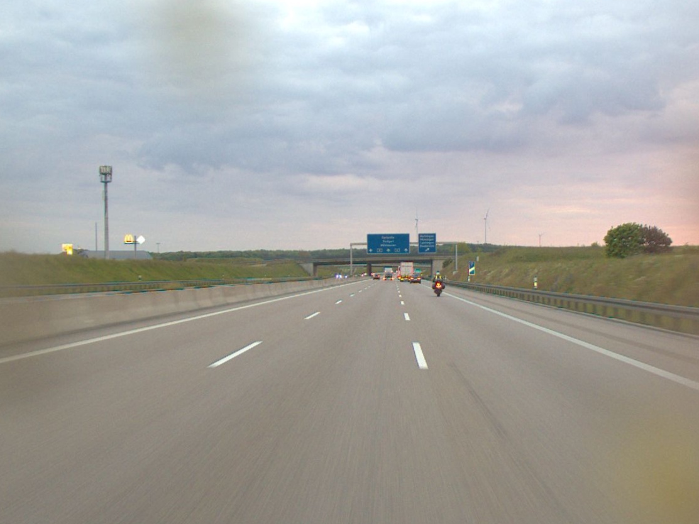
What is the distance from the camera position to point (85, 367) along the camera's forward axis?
16.6 m

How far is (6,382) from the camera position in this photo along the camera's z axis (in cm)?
1430

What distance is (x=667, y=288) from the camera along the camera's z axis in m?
40.5

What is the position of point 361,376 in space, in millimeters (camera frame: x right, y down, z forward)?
(193, 1657, 15464)

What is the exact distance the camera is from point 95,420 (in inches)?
422

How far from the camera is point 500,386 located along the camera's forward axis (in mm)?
14024

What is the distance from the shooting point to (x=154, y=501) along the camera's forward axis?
6932 mm

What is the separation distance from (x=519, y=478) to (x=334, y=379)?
7.39 m

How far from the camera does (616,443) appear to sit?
922 centimetres

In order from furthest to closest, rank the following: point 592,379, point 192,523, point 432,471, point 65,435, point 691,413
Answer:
point 592,379
point 691,413
point 65,435
point 432,471
point 192,523

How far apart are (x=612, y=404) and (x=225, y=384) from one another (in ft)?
17.7

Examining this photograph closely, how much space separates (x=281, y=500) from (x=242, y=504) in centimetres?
29

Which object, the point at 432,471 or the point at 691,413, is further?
the point at 691,413

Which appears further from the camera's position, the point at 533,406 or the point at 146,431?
the point at 533,406

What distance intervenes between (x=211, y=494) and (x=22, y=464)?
1979 mm

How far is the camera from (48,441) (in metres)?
9.43

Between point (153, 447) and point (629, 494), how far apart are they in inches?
166

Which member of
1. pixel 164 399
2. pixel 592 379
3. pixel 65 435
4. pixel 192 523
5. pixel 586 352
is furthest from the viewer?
pixel 586 352

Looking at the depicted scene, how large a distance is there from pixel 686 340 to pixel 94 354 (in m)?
14.3

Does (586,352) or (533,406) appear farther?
(586,352)

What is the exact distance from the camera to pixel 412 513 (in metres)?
6.54

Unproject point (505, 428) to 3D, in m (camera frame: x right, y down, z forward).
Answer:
(1.57, 1.61, 10.19)

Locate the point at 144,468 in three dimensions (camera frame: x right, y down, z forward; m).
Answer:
(-1.62, 1.56, 8.14)
